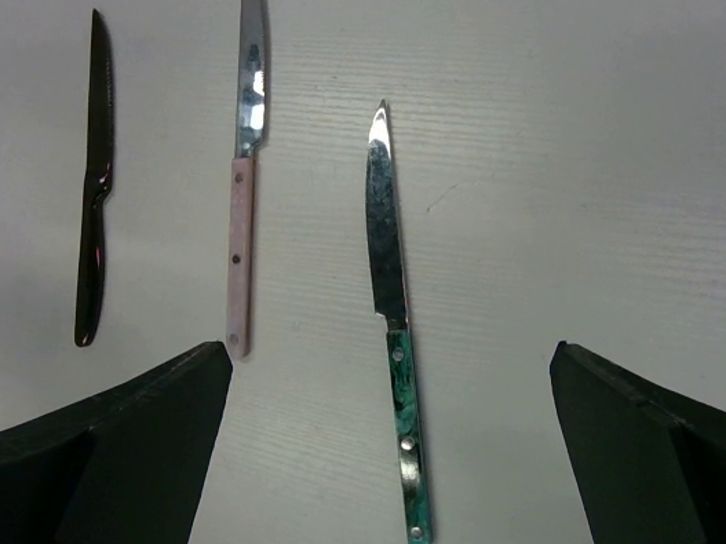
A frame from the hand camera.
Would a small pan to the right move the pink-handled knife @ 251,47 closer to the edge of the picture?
Yes.
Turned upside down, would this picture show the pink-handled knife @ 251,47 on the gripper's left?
No.
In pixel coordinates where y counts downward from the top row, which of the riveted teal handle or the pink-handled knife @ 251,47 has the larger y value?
The riveted teal handle.
